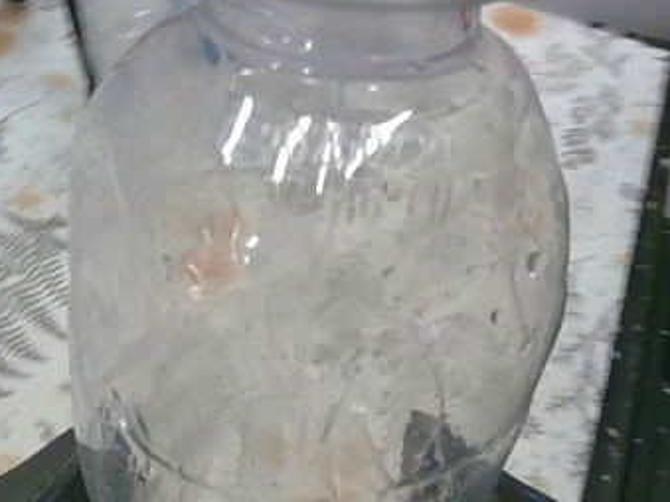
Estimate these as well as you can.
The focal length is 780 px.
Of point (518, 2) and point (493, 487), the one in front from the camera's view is point (493, 487).
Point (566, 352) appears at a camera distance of 0.448 metres.
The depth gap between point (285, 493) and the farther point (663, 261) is 0.433 metres.
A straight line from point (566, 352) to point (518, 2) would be 0.391 metres long.
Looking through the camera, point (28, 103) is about 0.527 metres away.
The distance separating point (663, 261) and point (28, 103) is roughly 0.430 metres.
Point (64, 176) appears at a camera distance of 0.487 metres.
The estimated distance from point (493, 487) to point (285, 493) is 0.041 metres.
